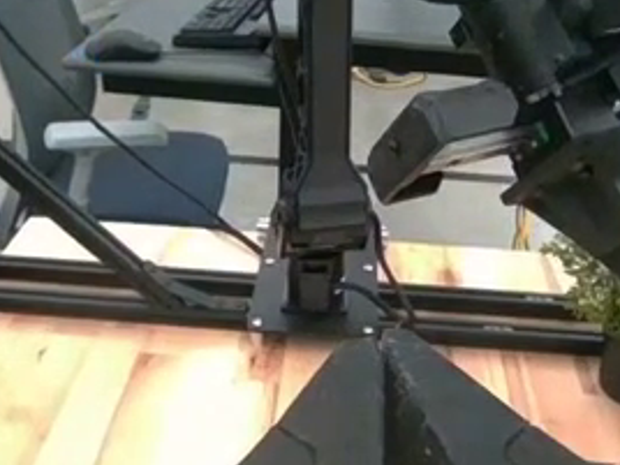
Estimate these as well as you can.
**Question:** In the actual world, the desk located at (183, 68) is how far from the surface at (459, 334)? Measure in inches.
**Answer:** That's roughly 27.2in.

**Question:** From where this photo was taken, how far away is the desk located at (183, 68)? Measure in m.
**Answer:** I'd estimate 1.208m.

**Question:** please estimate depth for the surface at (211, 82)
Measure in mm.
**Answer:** Around 1197mm.

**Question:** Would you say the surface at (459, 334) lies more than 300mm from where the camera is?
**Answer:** yes

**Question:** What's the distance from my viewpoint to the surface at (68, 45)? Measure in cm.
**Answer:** 177.8cm.

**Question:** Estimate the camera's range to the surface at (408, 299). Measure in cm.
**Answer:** About 77.1cm.

